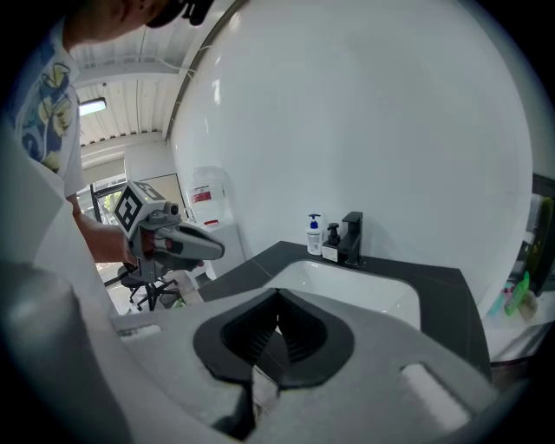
Give the pixel coordinates of the white bottle. Not visible? Then just say "N/A".
(313, 234)
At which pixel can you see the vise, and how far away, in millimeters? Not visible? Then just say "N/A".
N/A
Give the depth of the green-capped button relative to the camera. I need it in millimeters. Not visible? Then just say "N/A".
N/A
How far is pixel (278, 138) from where the picture was taken in millimeters?
537 millimeters
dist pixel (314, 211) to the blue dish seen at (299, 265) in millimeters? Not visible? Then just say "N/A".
N/A
